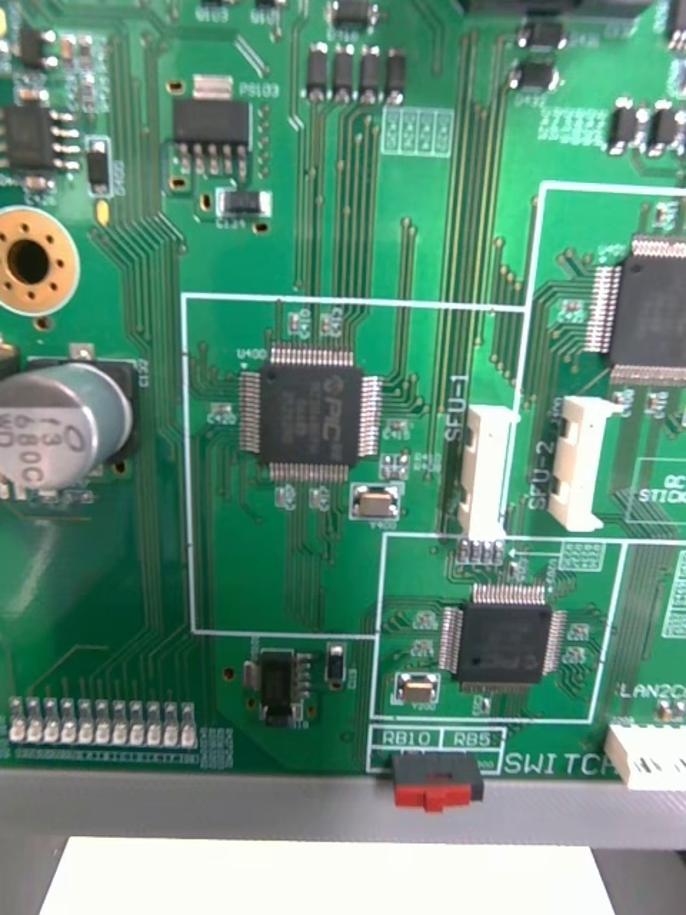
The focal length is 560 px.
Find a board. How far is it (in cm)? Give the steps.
Location: (236, 569)
Opposite edges: (342, 774), (343, 22)
Size in the image = sqrt((343 - 342)^2 + (774 - 22)^2) = 752 px
Real size: about 7.8 cm
Depth = focal length * real size / size in the image = 560 * 7.8 / 752 = 5.8 cm
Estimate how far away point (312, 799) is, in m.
0.069
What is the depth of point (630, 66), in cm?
4.8
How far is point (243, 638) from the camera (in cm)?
6.3
